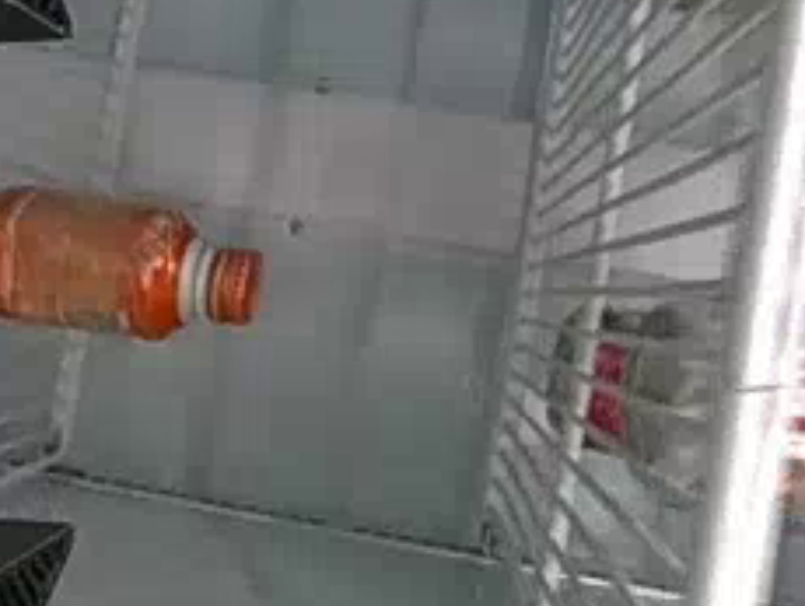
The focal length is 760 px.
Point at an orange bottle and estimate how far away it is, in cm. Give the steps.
Pixel: (89, 260)
Opposite edges: (108, 330), (126, 205)
Span in the image = √((126 - 108)² + (330 - 205)²) = 126 px
Real span ≈ 5.8 cm
Distance from the camera = focal length · real span / span in the image = 760 · 5.8 / 126 = 35.0 cm
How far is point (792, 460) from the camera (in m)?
0.199
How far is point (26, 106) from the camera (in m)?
0.502
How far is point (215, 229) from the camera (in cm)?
51.2
